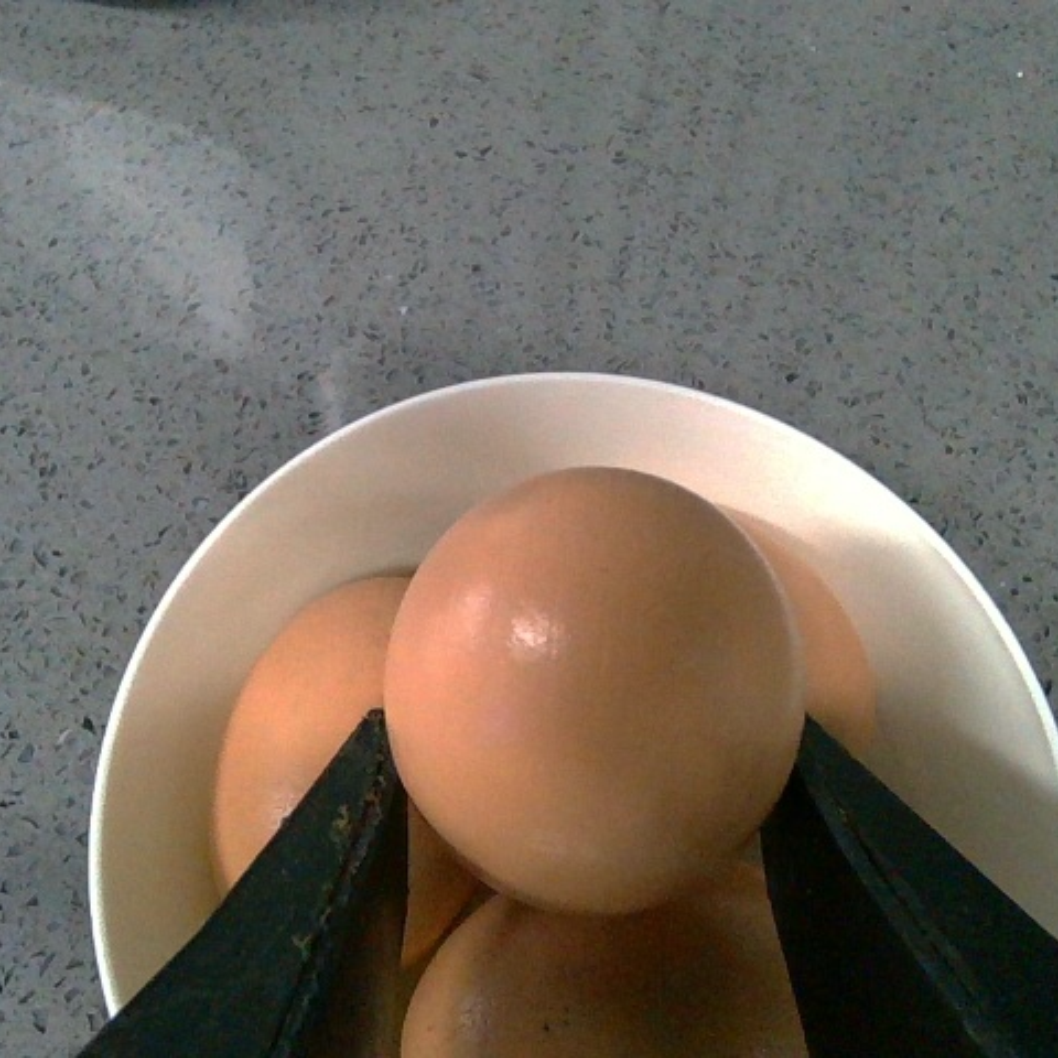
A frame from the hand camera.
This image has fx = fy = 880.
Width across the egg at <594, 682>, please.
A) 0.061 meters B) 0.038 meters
B

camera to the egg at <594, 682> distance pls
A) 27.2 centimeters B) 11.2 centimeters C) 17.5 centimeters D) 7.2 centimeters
D

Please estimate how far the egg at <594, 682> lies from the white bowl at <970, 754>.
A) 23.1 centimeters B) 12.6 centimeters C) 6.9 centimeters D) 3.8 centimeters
C

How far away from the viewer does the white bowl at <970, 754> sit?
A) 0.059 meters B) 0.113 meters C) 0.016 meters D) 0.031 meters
B

